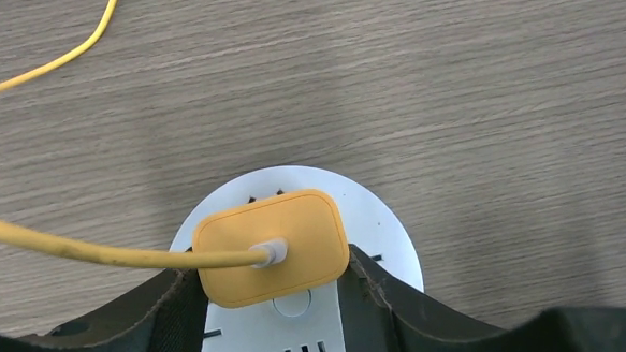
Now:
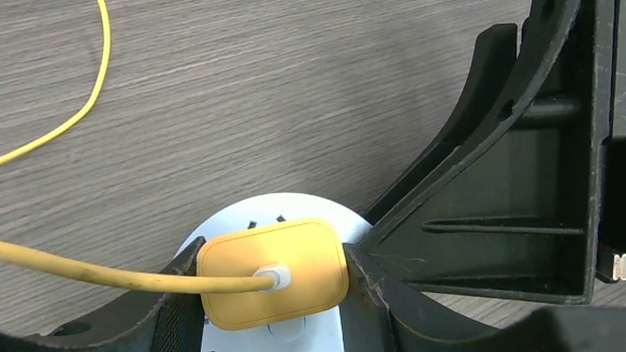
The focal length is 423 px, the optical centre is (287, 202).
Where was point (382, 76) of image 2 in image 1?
[490, 87]
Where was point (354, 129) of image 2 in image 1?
[428, 157]
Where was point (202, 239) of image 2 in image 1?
moved
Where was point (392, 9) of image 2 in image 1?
out of view
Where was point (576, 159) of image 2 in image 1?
out of view
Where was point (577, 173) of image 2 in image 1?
out of view
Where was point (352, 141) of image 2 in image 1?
[421, 172]
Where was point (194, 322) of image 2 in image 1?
on the gripper
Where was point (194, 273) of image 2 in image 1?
on the gripper
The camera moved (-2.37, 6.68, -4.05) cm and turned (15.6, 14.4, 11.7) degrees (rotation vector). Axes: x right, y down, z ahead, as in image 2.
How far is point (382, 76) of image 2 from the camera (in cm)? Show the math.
Match in image 1: (490, 87)
Lens distortion: small
Without the rotation = (490, 87) rotated by (-15.6, -14.4, -11.7) degrees = (353, 185)
Parallax in y = 185 - 76 = 109 px
Pixels from centre = 185 - 202 = -17 px
Depth = (focal length * move down - pixels from centre * move ahead) / parallax = (423 * 6.68 - (-17) * (-4.05)) / 109 = (2825.64 - 68.85) / 109 = 2756.79 / 109 = 25.3 cm
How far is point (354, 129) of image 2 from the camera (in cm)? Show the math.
Match in image 1: (428, 157)
Lens distortion: small
Without the rotation = (428, 157) rotated by (-15.6, -14.4, -11.7) degrees = (317, 256)
Parallax in y = 256 - 129 = 127 px
Pixels from centre = 256 - 202 = 54 px
Depth = (focal length * move down - pixels from centre * move ahead) / parallax = (423 * 6.68 - 54 * (-4.05)) / 127 = (2825.64 - (-218.7)) / 127 = 3044.34 / 127 = 24.0 cm
